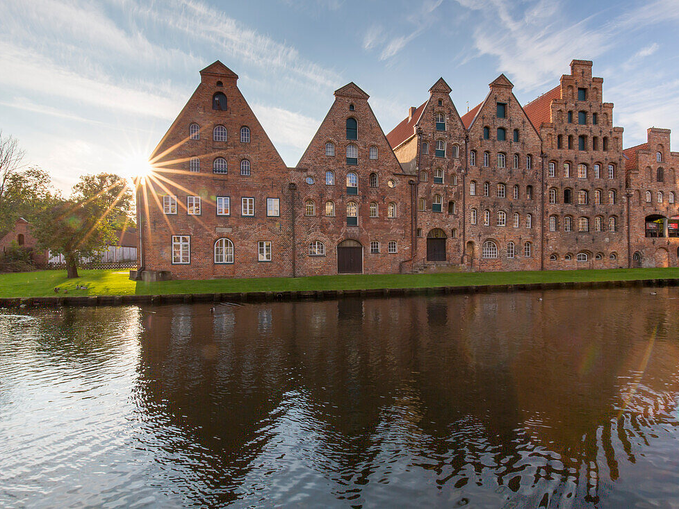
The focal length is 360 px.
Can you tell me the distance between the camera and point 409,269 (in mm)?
33581

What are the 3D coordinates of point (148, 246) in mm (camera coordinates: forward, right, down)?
(28587, -15118, -669)

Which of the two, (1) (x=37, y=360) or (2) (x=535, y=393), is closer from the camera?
(2) (x=535, y=393)

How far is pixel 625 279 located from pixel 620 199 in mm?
16281

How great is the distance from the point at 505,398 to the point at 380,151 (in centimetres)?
2963

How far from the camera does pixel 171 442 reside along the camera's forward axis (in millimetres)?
5243

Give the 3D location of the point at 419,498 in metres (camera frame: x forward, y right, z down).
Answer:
(3.98, 0.90, 2.73)

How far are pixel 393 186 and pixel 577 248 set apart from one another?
2267 cm

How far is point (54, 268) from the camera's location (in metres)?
42.7

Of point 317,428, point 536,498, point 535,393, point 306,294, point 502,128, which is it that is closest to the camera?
point 536,498

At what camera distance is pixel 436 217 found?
116 feet

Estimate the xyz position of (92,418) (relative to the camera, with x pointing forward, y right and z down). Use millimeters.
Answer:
(6049, -4118, 2742)

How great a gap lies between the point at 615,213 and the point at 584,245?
17.9 feet

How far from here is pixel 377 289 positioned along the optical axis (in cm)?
2301

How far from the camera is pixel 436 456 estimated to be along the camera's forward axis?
475 centimetres

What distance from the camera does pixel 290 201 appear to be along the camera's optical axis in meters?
31.2

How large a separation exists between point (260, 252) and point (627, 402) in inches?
1070

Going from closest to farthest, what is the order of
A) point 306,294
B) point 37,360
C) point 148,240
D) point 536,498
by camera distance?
point 536,498 → point 37,360 → point 306,294 → point 148,240

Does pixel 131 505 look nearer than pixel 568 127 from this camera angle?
Yes

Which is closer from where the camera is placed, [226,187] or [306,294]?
[306,294]

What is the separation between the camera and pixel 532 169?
38.0 meters

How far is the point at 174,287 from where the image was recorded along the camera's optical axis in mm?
23286

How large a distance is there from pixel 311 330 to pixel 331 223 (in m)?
20.5
